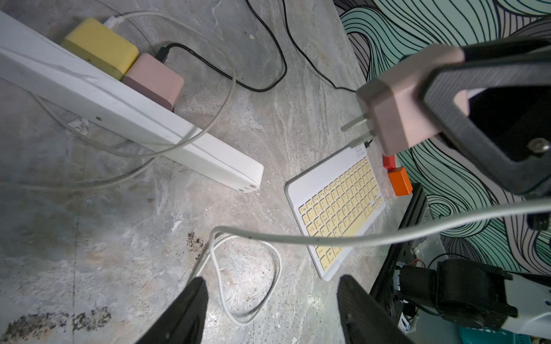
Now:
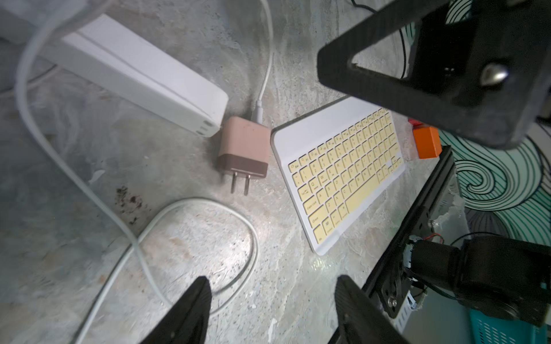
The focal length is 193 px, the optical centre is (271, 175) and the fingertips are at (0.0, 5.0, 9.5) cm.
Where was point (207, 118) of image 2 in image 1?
[253, 183]
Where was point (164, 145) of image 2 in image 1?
[217, 200]
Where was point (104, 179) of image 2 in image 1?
[180, 227]
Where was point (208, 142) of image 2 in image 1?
[244, 196]
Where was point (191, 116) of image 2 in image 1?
[241, 182]
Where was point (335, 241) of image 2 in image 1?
[337, 269]
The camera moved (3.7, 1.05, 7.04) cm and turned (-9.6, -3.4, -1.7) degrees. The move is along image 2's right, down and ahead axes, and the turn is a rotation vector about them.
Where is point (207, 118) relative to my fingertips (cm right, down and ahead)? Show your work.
Match in image 1: (253, 183)
Lens distortion: small
With the camera's turn undone = (253, 183) rotated by (9.6, 3.4, 1.7) degrees = (265, 150)
Parallax in x = 265 - 207 = 58 px
Pixels from centre = 265 - 271 = -6 px
Depth = (focal length * move right - pixels from centre * move ahead) / parallax = (193 * 3.7 - (-6) * 7.04) / 58 = (714.1 - (-42.24)) / 58 = 756.34 / 58 = 13.0 cm
Right of the camera: about -4.3 cm
Down from the camera: about -3.6 cm
Offset = (right, down, depth) - fingertips = (-4.3, -3.6, 13.0) - (0.0, 5.0, 9.5) = (-4.3, -8.6, 3.5) cm
Between the fingers? no
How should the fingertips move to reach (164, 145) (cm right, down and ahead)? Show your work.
Match in image 1: (217, 200)
Lens distortion: small
With the camera's turn undone = (217, 200) rotated by (9.6, 3.4, 1.7) degrees = (229, 166)
Parallax in x = 229 - 164 = 65 px
Pixels from centre = 229 - 271 = -42 px
Depth = (focal length * move right - pixels from centre * move ahead) / parallax = (193 * 3.7 - (-42) * 7.04) / 65 = (714.1 - (-295.68)) / 65 = 1009.78 / 65 = 15.5 cm
Right of the camera: about -8.6 cm
Down from the camera: about -2.2 cm
Offset = (right, down, depth) - fingertips = (-8.6, -2.2, 15.5) - (0.0, 5.0, 9.5) = (-8.6, -7.2, 6.0) cm
Between the fingers? no
